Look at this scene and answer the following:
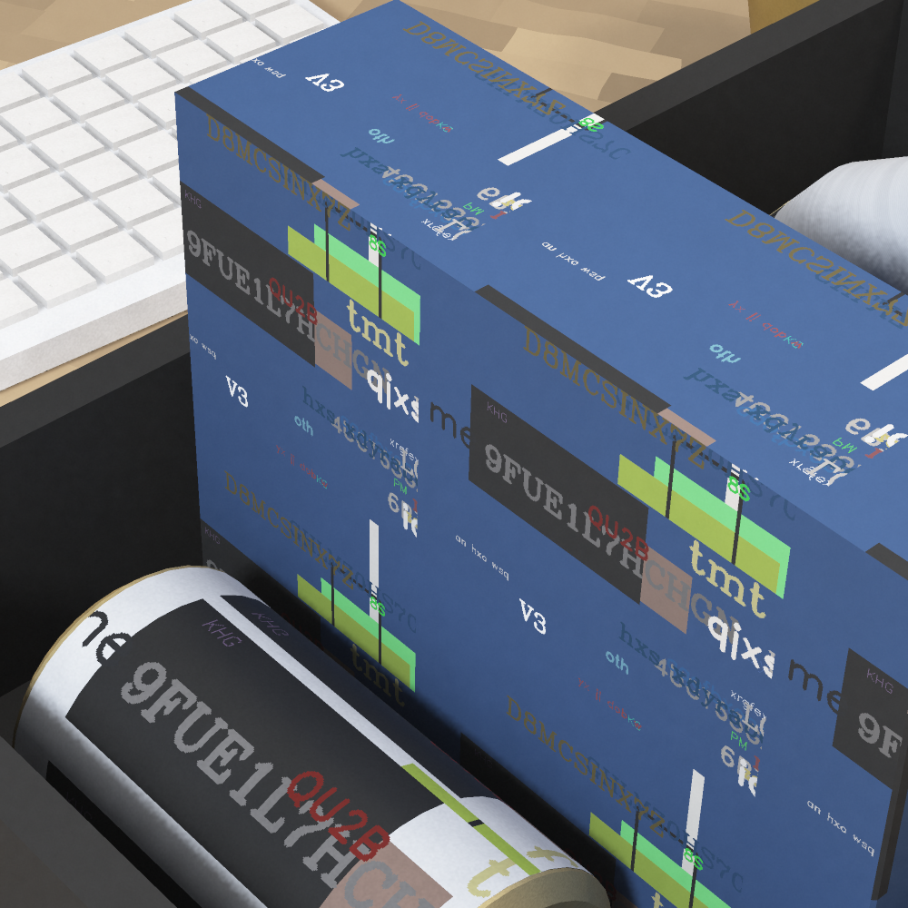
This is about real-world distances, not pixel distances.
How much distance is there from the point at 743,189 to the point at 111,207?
0.18 meters

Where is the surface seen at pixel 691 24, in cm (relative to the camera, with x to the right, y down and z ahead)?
(8.0, -14.5, 83.2)

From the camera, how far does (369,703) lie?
50.2 cm

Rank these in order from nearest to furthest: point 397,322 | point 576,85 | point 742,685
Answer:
1. point 742,685
2. point 397,322
3. point 576,85

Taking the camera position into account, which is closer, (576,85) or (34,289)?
(34,289)

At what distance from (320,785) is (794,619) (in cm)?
10.9

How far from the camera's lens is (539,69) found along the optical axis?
81.0cm

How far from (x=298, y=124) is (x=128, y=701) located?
0.12m

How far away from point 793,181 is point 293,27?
0.18 meters

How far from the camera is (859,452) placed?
0.41 meters

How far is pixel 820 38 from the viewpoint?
68.5cm

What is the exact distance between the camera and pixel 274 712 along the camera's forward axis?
49.1cm

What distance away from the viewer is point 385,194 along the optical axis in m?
0.47

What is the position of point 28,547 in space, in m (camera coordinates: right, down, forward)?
(-0.098, 0.021, 0.566)

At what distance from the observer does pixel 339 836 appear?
1.537ft

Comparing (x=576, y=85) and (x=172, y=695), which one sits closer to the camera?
(x=172, y=695)

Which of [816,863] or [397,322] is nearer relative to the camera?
[816,863]

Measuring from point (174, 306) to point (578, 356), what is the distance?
28.8cm

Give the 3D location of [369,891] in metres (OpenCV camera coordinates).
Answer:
(-0.016, 0.082, 0.460)

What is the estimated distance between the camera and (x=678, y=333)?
43.9 cm

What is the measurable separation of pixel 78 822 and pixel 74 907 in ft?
0.06

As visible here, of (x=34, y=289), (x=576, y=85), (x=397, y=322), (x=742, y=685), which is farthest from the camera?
(x=576, y=85)

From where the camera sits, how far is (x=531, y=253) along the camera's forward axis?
457mm
